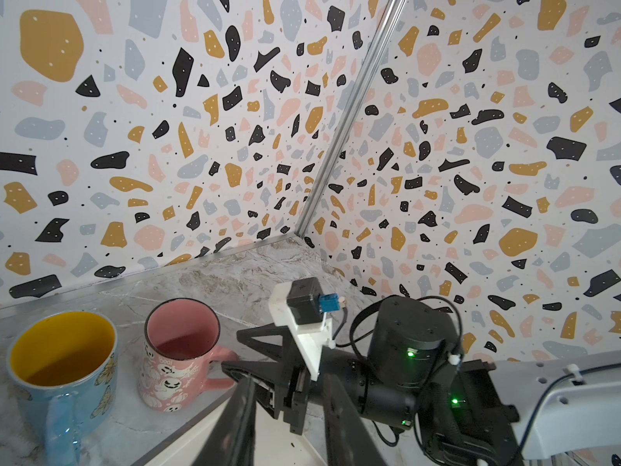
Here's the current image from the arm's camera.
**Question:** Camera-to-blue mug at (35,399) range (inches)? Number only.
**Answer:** 8.2

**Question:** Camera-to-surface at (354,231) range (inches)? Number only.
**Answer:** 32.3

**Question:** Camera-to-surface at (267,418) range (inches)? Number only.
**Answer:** 14.6

